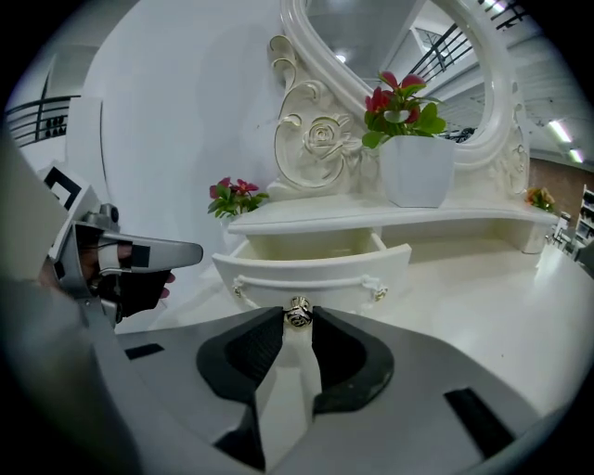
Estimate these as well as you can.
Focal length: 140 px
- For this image, determine the depth of the surface at column 205, row 153. In metres, please. A rough figure will do. Number only.
= 0.26
- For this image, determine the depth of the surface at column 294, row 217. In metres, please. A rough figure will do. Number only.
= 0.14
- For this image, determine the depth of the surface at column 259, row 207. In metres, please. A rough figure will do. Number only.
= 0.24
- For this image, determine the depth of the surface at column 378, row 199. In metres, please. A rough figure will do. Number only.
= 0.16
- For this image, determine the depth of the surface at column 178, row 211. In metres, please. A rough figure will do. Number only.
= 0.34
- For this image, determine the depth of the surface at column 264, row 216. In metres, please. A rough figure will do. Number only.
= 0.16
